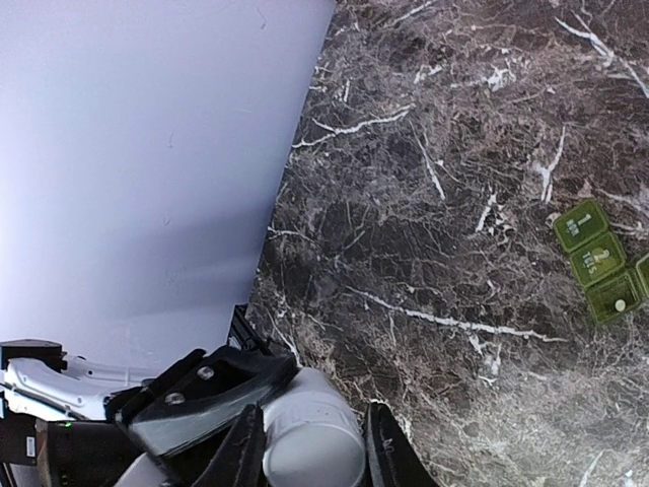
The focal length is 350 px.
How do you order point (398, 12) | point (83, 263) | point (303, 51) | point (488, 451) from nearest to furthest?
1. point (488, 451)
2. point (398, 12)
3. point (83, 263)
4. point (303, 51)

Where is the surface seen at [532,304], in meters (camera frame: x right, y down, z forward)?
(0.181, 0.050, 0.247)

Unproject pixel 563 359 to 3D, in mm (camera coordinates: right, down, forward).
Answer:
(195, 91, 215)

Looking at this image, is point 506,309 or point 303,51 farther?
point 303,51

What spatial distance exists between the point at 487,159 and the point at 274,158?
0.461 m

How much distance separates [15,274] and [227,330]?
471 mm

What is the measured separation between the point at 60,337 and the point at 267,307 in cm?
43.8

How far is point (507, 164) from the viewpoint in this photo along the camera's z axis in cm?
28.3

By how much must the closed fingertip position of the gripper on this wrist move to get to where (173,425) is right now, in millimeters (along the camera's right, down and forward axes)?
(-56, 19, 22)

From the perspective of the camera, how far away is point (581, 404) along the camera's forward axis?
0.633ft

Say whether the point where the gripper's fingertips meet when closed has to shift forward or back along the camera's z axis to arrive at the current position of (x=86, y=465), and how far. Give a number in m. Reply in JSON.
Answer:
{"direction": "forward", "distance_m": 0.056}

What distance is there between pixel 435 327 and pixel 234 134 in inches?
19.62

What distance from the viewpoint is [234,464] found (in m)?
0.063

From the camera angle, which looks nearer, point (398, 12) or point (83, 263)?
point (398, 12)

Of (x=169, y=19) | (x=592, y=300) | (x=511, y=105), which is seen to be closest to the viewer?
(x=592, y=300)

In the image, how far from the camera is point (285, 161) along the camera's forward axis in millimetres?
696

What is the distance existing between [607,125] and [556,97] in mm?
57

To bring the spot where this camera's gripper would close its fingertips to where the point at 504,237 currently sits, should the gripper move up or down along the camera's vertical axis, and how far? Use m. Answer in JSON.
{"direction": "up", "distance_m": 0.058}

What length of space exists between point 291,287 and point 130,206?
12.89 inches

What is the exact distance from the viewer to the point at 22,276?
0.489 m

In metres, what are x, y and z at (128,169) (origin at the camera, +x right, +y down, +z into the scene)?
(-0.330, -0.132, 0.546)

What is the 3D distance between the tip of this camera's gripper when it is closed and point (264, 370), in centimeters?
3.3

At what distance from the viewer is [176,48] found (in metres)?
0.521

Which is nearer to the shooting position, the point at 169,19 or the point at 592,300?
the point at 592,300

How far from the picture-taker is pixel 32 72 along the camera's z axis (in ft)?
1.312

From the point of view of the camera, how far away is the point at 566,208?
23.2cm

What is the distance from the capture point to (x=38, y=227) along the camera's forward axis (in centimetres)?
48.6
